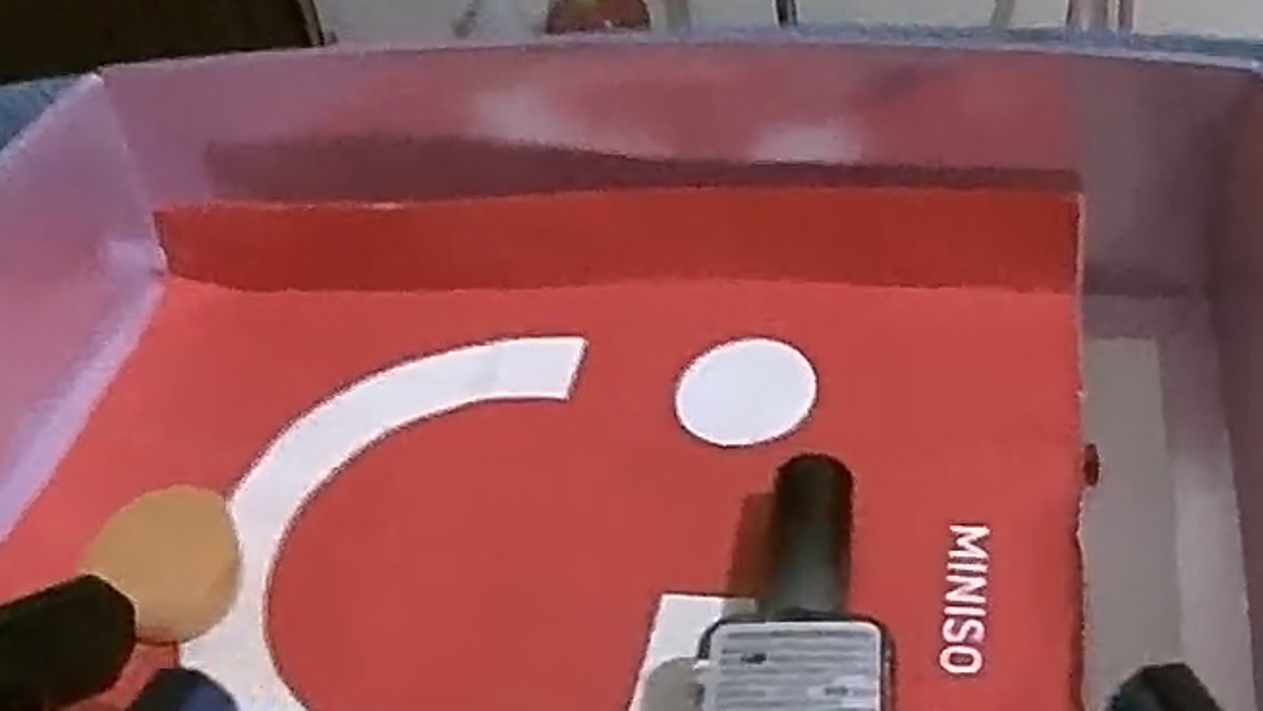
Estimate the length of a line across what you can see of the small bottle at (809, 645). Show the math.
Physical span ≈ 3.2 cm
Edge pixels: (701, 645), (889, 645)
Span in the image = 889 - 701 = 188 px
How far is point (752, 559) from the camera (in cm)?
24.1
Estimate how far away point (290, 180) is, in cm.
31.8
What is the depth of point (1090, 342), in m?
0.27
